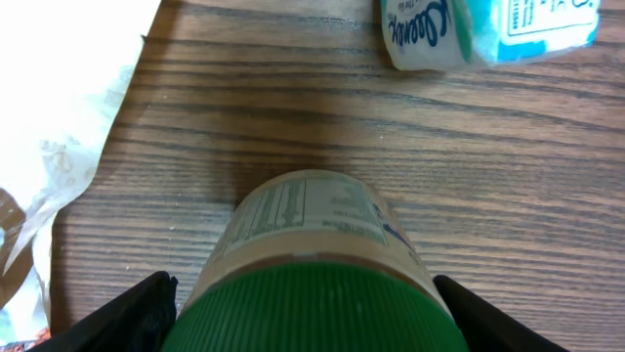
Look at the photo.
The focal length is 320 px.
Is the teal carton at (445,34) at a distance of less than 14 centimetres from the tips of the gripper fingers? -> Yep.
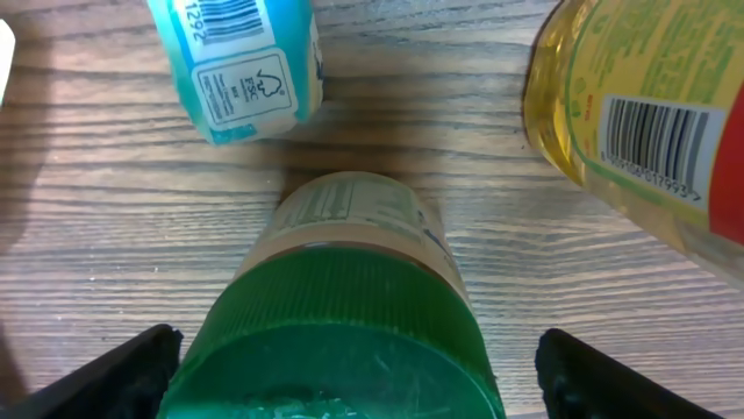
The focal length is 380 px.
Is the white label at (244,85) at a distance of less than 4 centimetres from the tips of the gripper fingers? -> Nope.
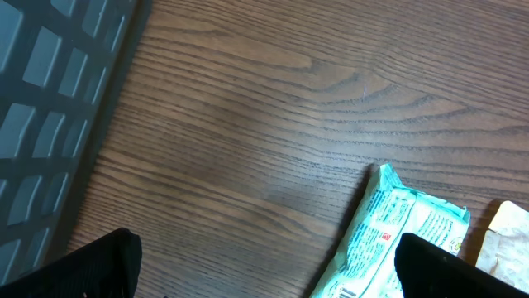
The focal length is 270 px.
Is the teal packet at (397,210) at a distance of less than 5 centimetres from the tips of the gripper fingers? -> Nope.
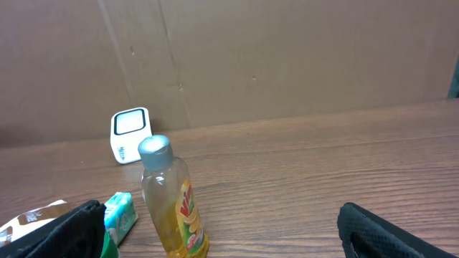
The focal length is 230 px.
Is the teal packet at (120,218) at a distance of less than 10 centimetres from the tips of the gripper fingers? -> Nope.
